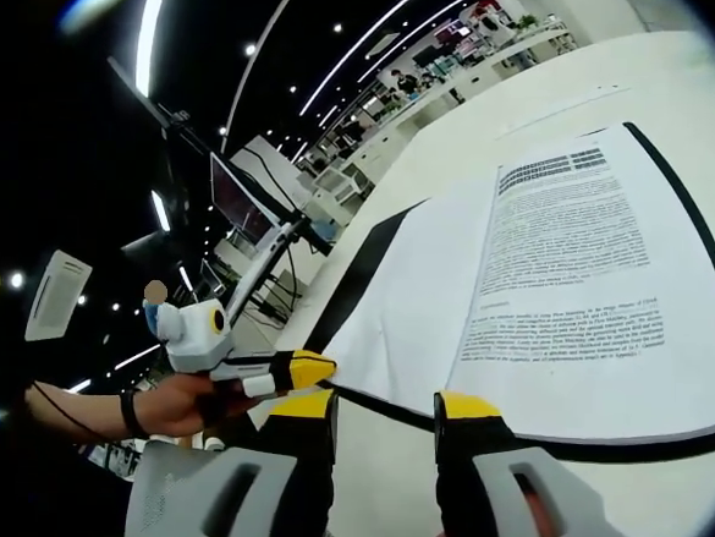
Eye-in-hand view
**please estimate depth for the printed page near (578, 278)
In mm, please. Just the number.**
116

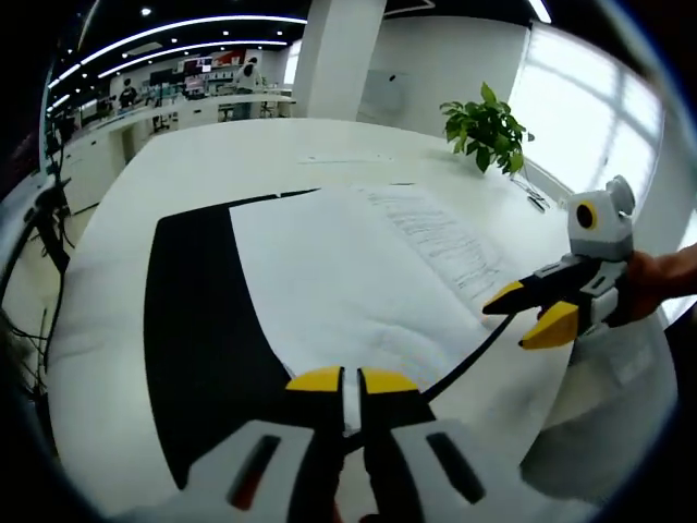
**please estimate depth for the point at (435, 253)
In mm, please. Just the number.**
275

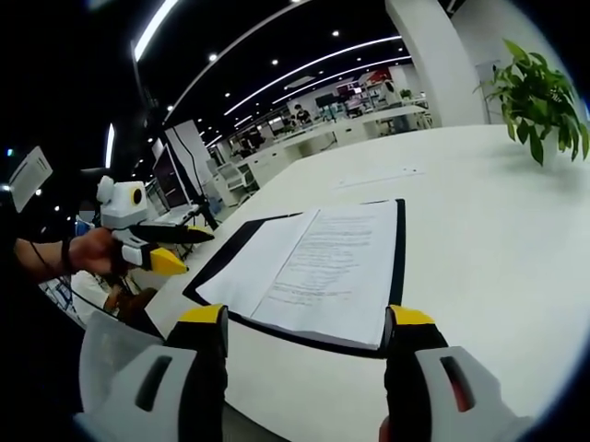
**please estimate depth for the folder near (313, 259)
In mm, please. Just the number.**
324

